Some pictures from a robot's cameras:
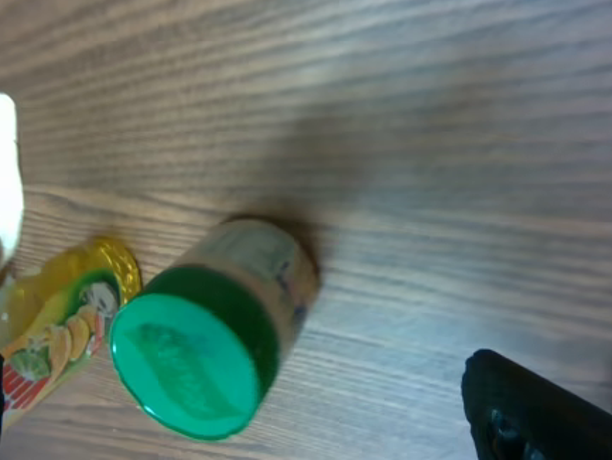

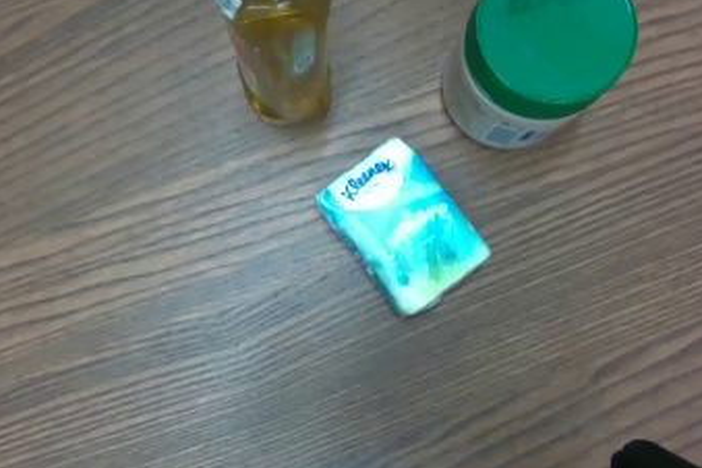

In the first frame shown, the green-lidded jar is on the left.
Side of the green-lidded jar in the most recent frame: right.
